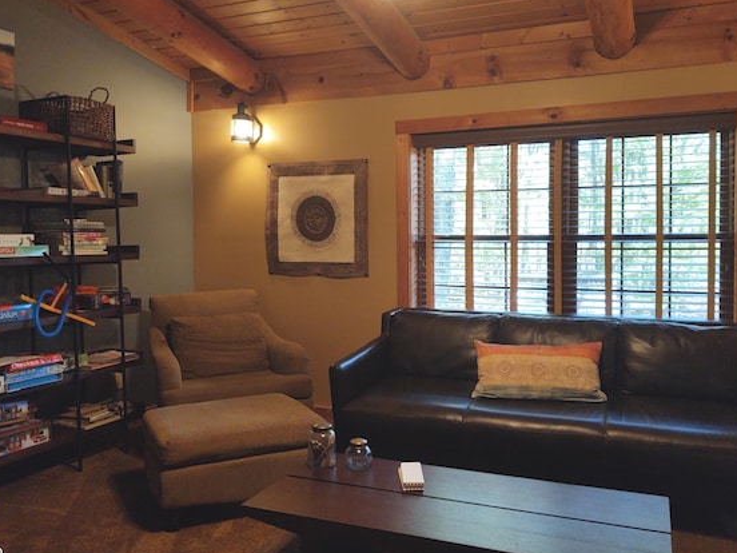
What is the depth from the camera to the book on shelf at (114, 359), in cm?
349.0
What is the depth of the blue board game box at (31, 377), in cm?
298.4
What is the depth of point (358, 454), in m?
2.238
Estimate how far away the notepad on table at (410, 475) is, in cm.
209.1
